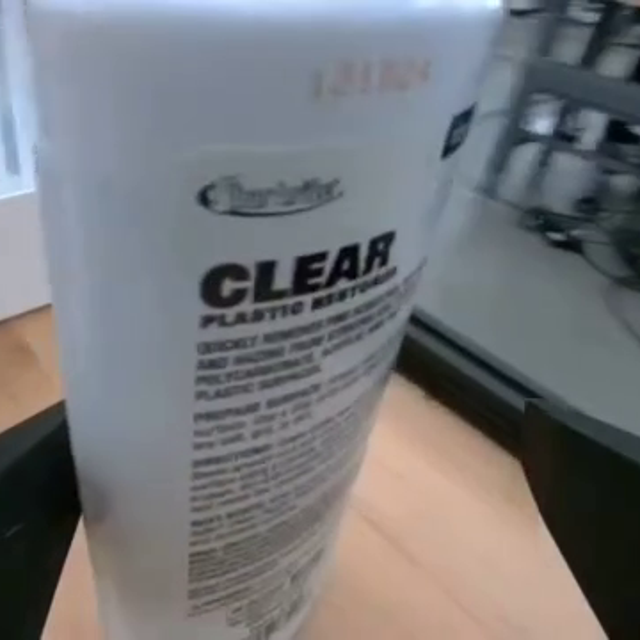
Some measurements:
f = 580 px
Report fingertip-to-bottle at x=255, y=320 range. A rough figure will do.
Answer:
2 in
